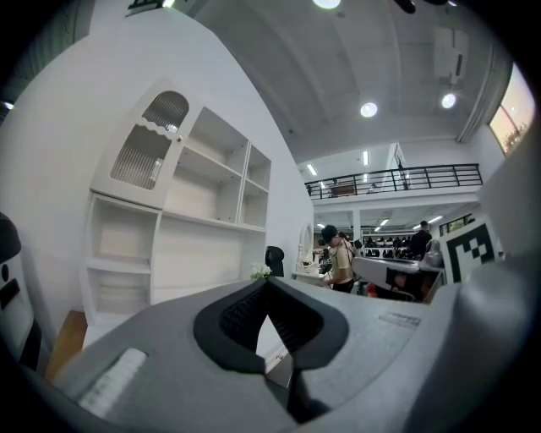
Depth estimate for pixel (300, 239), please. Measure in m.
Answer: It's about 2.14 metres away.
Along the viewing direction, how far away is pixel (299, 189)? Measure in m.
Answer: Maybe 2.34 metres.
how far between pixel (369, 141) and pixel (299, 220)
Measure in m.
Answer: Around 5.06 metres.
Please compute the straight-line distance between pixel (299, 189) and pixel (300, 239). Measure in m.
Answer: Best guess: 0.92 metres.
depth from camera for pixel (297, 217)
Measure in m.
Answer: That's 2.11 metres.
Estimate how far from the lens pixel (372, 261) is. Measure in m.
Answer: About 0.13 metres from the camera.
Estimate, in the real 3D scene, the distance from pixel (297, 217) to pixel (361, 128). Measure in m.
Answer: Close to 5.21 metres.
